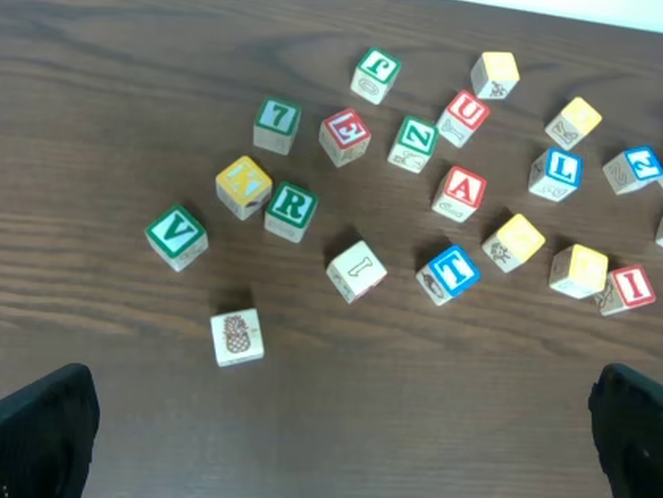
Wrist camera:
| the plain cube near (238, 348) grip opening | 0.030 metres |
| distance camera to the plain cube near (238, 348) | 0.330 metres |
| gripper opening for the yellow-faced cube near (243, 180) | 0.037 metres |
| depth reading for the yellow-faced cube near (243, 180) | 0.375 metres |
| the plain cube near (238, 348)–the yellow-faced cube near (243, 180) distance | 0.119 metres |
